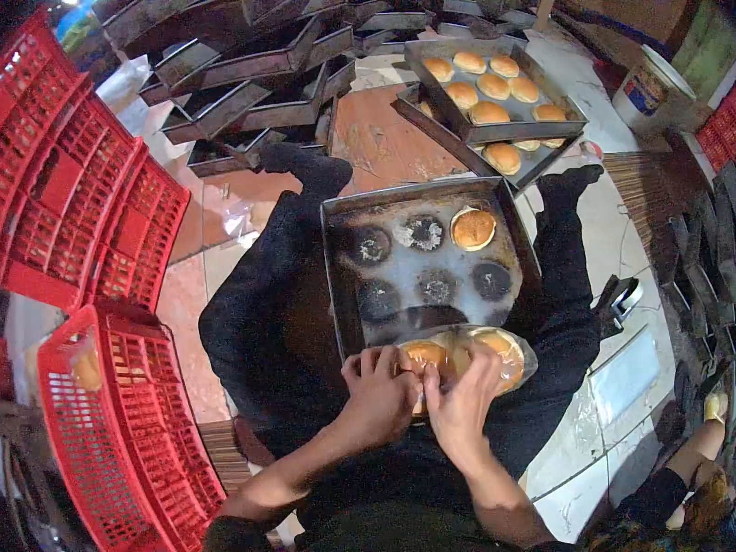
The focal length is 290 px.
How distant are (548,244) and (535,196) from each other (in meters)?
0.141

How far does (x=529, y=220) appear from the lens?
0.587m

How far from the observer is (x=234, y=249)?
60.8cm

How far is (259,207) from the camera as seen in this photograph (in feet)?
2.037

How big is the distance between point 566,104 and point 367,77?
0.639 m

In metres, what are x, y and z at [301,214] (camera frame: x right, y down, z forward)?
(-0.129, -0.118, 0.531)

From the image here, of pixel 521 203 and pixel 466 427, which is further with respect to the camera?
pixel 521 203

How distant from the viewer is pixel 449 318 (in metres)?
0.538

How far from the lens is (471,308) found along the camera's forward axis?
535 mm

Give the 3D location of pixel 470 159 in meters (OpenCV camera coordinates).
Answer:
(0.239, -0.278, 0.607)

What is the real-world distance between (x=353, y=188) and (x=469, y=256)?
29.5 cm

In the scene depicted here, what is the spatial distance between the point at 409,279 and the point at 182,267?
0.544 metres

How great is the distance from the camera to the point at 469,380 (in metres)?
0.277

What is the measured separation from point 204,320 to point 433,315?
1.355 ft

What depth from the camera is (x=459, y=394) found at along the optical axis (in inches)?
10.88

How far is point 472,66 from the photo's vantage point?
66.2 centimetres

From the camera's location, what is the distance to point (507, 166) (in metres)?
0.618

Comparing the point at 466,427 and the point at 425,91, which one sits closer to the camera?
the point at 466,427

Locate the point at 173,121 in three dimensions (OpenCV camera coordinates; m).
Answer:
(-0.508, -0.401, 0.535)

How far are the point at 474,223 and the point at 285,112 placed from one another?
0.466 m
